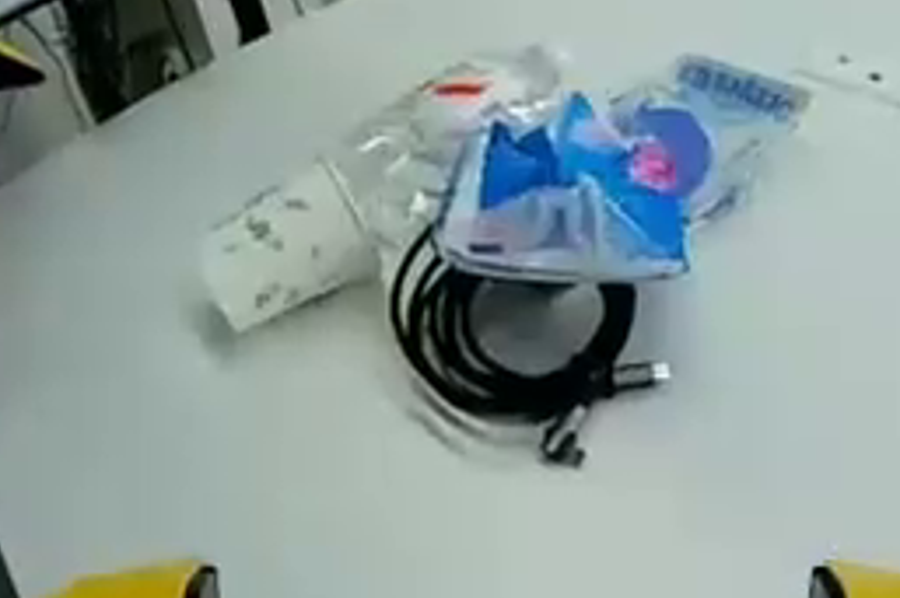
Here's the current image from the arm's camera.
### How wide should I open the fingers to get around the paper cup? Report lengths in cm.
Around 5.4 centimetres

